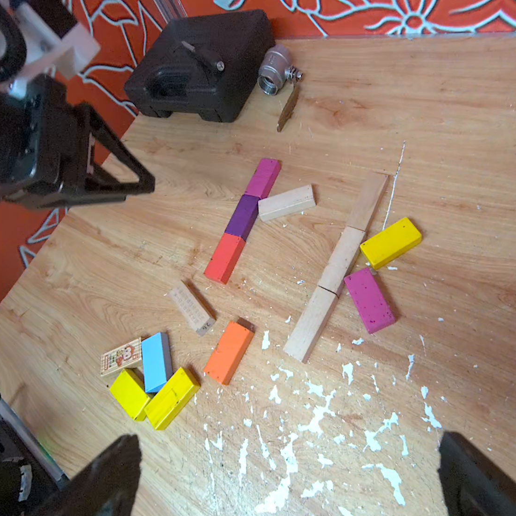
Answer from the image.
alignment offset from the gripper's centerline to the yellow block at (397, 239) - right 114 mm / down 34 mm
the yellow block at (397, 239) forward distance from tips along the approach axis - 257 mm
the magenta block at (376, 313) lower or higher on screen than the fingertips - higher
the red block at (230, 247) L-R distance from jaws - left 82 mm
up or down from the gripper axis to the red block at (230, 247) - down
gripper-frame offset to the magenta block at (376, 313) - right 84 mm / down 86 mm / forward 202 mm
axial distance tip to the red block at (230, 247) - 318 mm
